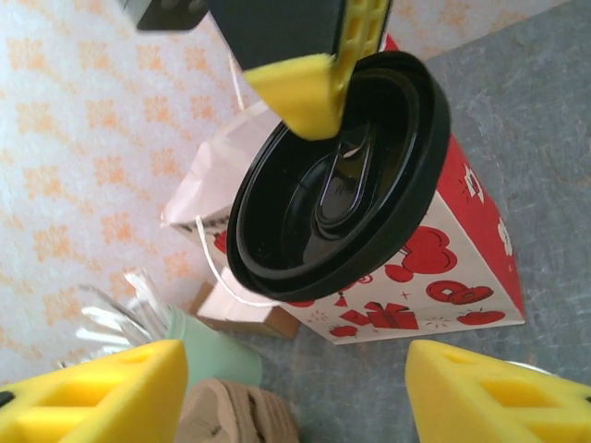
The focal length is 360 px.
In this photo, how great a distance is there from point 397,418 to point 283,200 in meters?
0.294

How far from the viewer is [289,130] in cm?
15.3

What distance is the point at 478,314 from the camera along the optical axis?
32.6 centimetres

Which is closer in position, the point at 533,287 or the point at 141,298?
the point at 533,287

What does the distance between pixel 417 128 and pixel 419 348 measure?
0.184ft

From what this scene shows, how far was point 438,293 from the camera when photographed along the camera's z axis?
312mm

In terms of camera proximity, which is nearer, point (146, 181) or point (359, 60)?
point (359, 60)

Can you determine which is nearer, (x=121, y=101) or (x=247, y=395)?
(x=247, y=395)

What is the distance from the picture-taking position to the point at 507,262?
0.311 meters

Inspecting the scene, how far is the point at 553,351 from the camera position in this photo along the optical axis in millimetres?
296

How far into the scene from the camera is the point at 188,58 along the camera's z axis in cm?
70.1

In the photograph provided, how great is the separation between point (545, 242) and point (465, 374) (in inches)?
13.88

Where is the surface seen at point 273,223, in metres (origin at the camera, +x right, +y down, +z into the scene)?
(-0.007, 0.001, 0.153)

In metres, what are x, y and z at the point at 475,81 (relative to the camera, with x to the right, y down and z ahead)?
(0.287, -0.219, 0.561)

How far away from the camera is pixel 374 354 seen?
403mm

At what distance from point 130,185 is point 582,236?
0.619m

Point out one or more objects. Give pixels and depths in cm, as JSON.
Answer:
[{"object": "round black plastic lid", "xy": [337, 180], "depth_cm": 14.1}, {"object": "red-and-white bag", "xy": [462, 257], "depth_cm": 27.1}]

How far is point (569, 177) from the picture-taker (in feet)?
1.220
